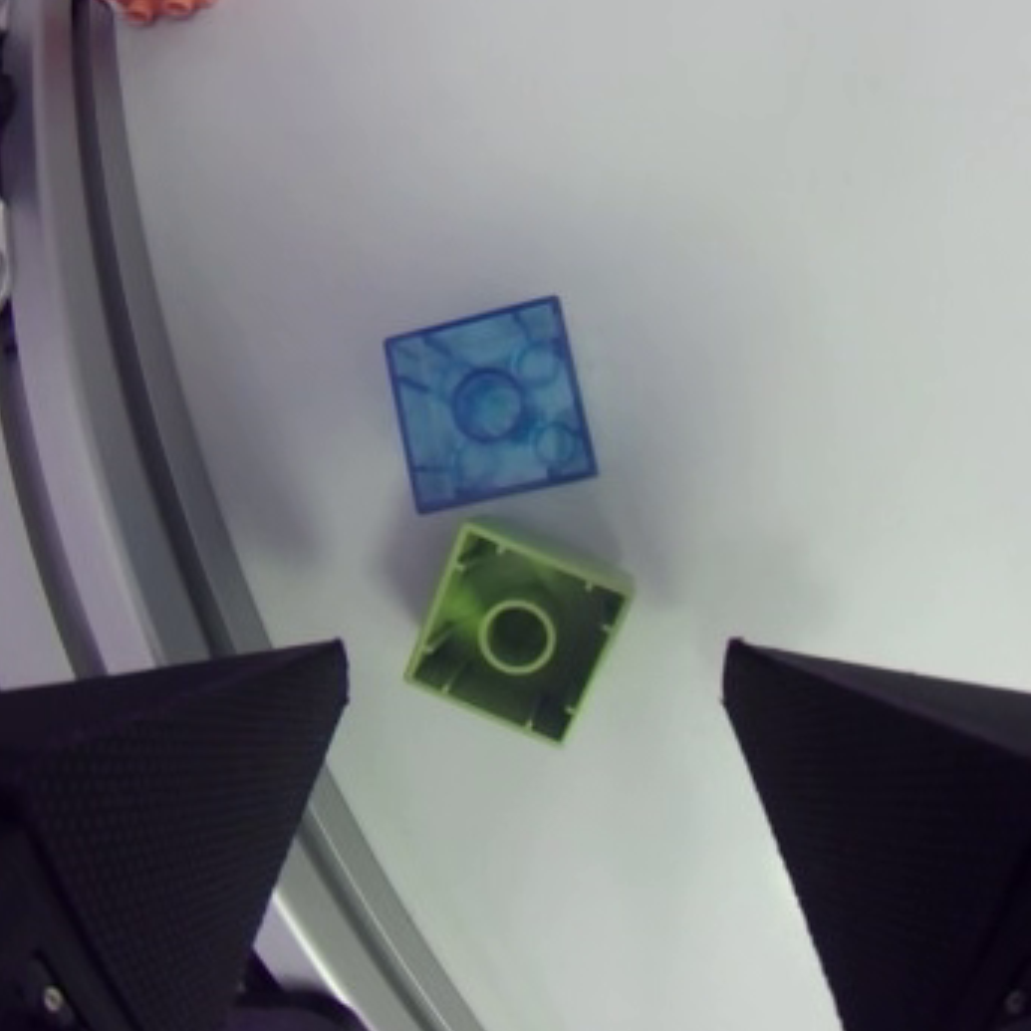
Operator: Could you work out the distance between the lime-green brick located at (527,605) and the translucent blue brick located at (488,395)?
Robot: 4 centimeters.
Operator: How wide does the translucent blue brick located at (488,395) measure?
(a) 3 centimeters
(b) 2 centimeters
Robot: a
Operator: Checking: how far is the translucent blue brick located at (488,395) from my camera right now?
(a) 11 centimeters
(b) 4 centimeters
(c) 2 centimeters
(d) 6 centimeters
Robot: a
